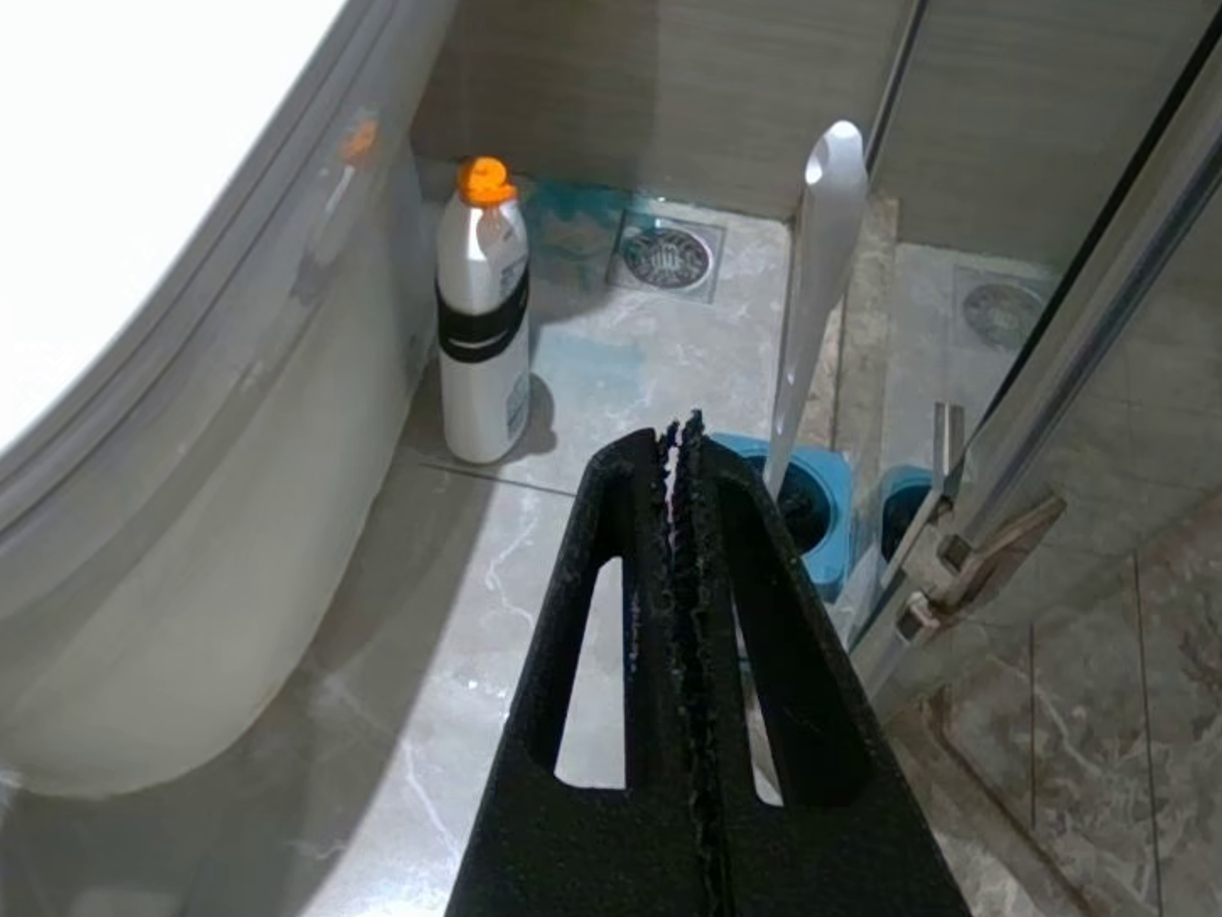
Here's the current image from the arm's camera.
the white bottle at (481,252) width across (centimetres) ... 6
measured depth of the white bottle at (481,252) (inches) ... 26
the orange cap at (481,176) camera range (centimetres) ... 63
